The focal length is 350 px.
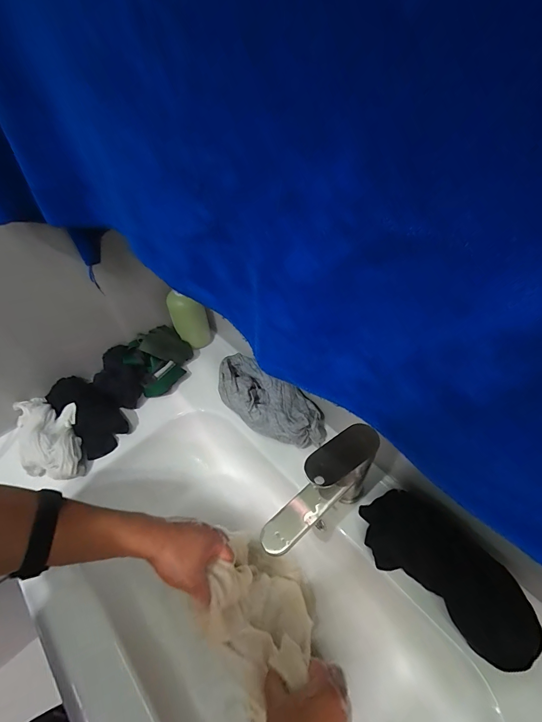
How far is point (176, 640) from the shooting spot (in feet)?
1.675

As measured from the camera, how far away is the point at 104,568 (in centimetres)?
54.6

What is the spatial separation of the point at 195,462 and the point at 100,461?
167 mm

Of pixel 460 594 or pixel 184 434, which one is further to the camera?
pixel 184 434

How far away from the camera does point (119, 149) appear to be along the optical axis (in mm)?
337

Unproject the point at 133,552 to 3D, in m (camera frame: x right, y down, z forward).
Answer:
(-0.158, 0.220, 0.397)

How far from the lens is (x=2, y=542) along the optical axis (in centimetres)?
34.4

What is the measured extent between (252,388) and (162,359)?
204mm

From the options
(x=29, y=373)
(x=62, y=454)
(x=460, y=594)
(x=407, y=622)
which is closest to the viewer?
(x=460, y=594)

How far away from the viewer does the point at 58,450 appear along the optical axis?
0.565 m

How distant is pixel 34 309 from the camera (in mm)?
581

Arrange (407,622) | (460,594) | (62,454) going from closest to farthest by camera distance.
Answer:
(460,594) → (407,622) → (62,454)

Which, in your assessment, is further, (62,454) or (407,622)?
(62,454)

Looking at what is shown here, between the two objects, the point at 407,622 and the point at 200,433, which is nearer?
the point at 407,622

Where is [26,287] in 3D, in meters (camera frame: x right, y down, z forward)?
(-0.389, -0.117, 0.551)

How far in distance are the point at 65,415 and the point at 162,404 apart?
6.52 inches

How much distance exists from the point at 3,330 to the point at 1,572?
1.259 ft

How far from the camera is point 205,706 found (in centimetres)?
46.4

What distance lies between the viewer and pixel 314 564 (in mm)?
563

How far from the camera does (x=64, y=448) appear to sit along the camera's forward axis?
57.1cm

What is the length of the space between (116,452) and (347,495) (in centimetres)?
40.6

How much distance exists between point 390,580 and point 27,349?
2.312ft

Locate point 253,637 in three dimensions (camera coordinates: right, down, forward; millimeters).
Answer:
(-22, 347, 433)
